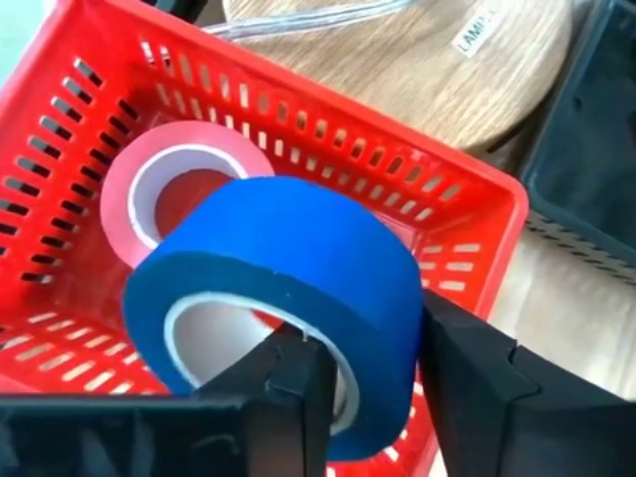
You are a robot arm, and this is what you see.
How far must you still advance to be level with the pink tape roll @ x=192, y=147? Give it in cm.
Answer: Roughly 5.9 cm.
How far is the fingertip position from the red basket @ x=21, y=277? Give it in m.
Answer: Roughly 0.127 m.
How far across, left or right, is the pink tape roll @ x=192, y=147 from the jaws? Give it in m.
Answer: 0.063 m left.
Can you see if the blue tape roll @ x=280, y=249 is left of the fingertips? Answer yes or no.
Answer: Yes.
